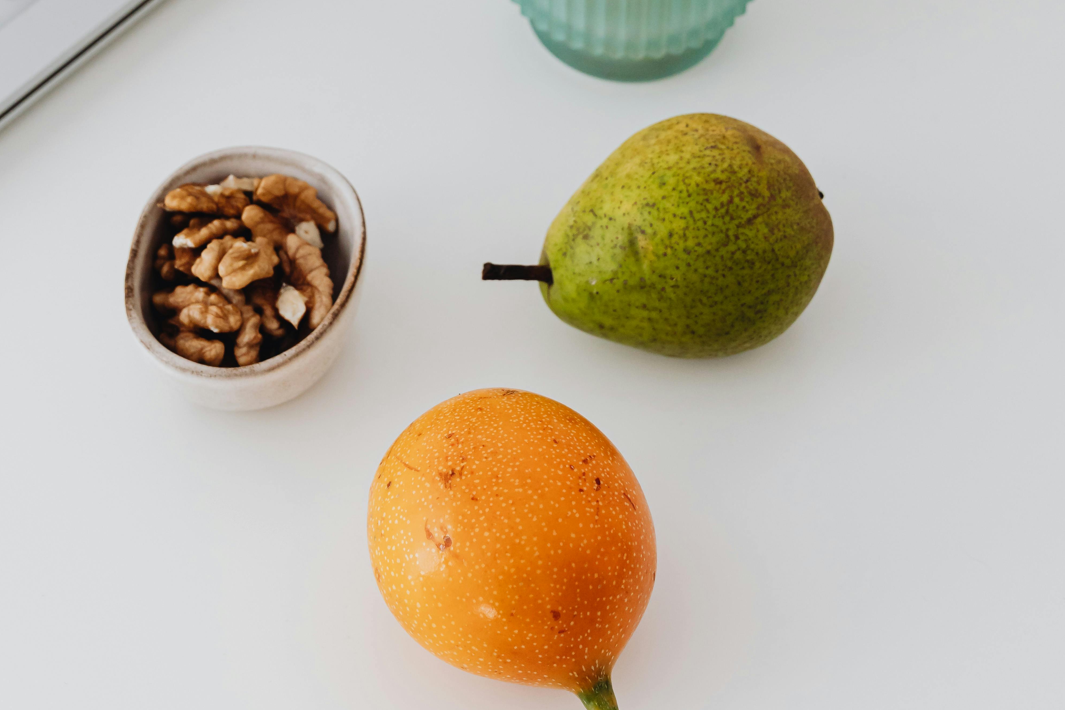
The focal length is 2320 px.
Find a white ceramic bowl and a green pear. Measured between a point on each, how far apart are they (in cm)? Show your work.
White ceramic bowl: at (306, 349), depth ≈ 63.1 cm
Green pear: at (688, 240), depth ≈ 62.6 cm
Offset across the image ≈ 10.8 cm
Depth offset = 63.1 - 62.6 = 0.5 cm
Distance = sqrt(offset across the image^2 + depth offset^2) = sqrt(10.8^2 + 0.5^2) = 10.8 cm
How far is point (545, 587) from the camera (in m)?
0.573
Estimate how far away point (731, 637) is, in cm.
61.6
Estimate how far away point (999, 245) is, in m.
0.685
